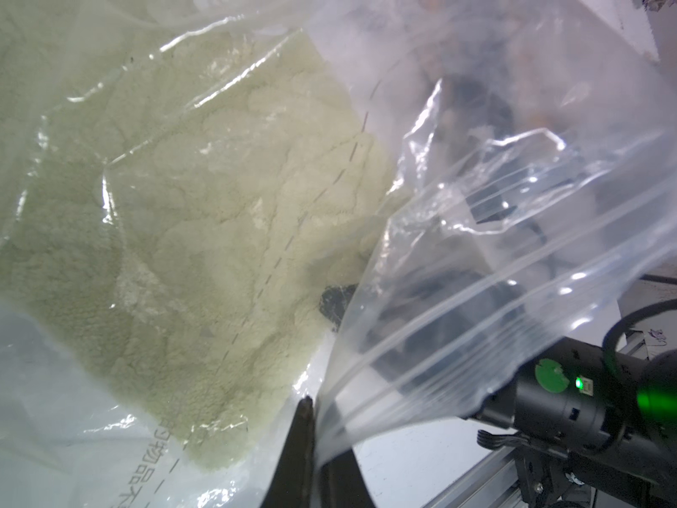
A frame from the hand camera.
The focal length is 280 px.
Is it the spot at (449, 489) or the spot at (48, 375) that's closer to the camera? the spot at (48, 375)
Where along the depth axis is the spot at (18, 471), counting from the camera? ~12.9 centimetres
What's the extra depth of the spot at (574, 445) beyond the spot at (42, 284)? ~3.9 centimetres
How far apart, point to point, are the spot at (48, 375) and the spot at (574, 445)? ~29.5 centimetres
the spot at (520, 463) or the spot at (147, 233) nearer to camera the spot at (147, 233)
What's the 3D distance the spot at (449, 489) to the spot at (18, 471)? ~32.3 centimetres
